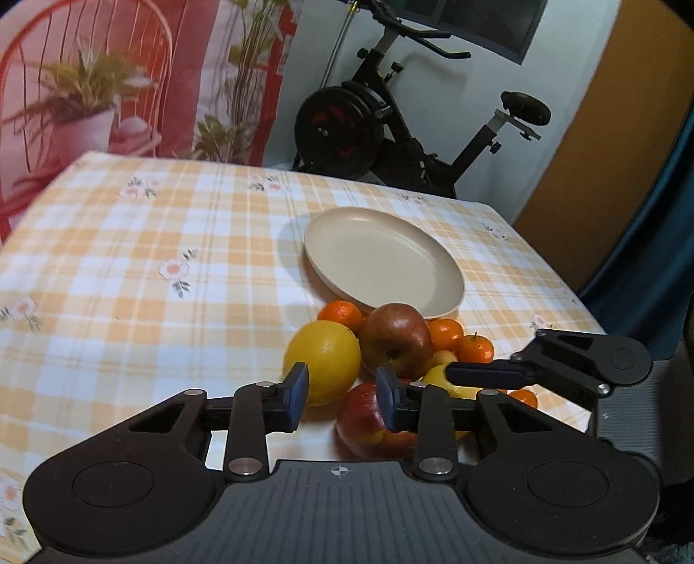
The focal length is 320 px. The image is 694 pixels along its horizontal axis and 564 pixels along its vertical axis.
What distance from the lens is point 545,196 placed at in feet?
2.631

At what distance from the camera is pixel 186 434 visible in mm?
70

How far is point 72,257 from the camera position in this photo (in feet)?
0.827

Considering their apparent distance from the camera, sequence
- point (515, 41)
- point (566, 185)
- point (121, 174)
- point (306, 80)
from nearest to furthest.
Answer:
point (121, 174)
point (566, 185)
point (515, 41)
point (306, 80)

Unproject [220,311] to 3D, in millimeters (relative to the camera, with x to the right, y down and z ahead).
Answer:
(-105, 15, 275)

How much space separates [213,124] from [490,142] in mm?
1006

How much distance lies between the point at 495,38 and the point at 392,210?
140.6 centimetres

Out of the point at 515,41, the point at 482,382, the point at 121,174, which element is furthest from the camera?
the point at 515,41

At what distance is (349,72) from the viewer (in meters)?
1.440

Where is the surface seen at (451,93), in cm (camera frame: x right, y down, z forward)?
(53.0, -95.2, 125.5)

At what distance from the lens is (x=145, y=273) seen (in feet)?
0.897

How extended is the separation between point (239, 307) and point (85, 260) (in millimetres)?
179

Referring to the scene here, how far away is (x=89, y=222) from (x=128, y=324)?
0.571ft

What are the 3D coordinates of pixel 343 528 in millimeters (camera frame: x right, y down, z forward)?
(1, 39, 44)

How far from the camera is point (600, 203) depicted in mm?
699

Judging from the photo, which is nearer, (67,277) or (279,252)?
(67,277)

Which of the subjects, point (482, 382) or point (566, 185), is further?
point (566, 185)

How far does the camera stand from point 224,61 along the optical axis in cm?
63.6

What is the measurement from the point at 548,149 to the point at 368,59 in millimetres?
895

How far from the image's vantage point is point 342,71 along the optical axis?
1452 mm

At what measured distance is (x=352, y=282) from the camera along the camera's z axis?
347mm

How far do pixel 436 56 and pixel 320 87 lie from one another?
2.118 ft

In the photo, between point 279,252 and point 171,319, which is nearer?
point 171,319
